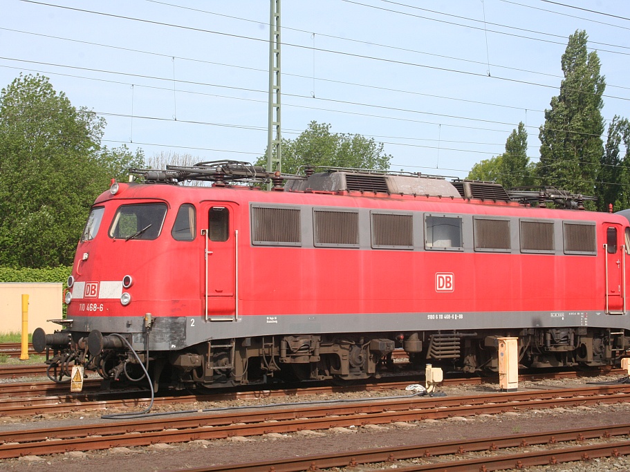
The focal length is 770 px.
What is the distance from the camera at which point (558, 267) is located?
18.3 m

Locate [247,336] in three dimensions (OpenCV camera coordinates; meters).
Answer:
(-1.23, 1.82, 13.97)

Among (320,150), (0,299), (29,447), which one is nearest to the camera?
(29,447)

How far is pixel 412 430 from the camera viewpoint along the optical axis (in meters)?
12.1

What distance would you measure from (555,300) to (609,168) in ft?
146

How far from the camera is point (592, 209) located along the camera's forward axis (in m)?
50.9

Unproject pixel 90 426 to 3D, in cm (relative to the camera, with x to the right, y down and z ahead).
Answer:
(-324, 275, 1112)

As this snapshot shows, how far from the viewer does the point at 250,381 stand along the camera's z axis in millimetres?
15881

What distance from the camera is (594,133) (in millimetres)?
53651

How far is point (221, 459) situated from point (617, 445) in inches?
217

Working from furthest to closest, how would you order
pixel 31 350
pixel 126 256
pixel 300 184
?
pixel 31 350 > pixel 300 184 > pixel 126 256

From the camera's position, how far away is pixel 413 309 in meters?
16.2

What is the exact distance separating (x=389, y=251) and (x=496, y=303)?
10.4ft

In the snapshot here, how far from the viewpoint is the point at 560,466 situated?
10062 millimetres

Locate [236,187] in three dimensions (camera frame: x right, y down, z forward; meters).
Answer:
(-1.52, -0.93, 14.81)

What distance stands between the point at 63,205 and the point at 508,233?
28.8m

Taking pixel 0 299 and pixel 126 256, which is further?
pixel 0 299

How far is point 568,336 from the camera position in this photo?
18.5m

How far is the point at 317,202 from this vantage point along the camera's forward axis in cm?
1517

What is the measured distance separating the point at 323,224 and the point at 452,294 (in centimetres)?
354

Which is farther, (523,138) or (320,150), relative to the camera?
(523,138)

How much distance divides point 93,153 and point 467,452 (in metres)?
38.4
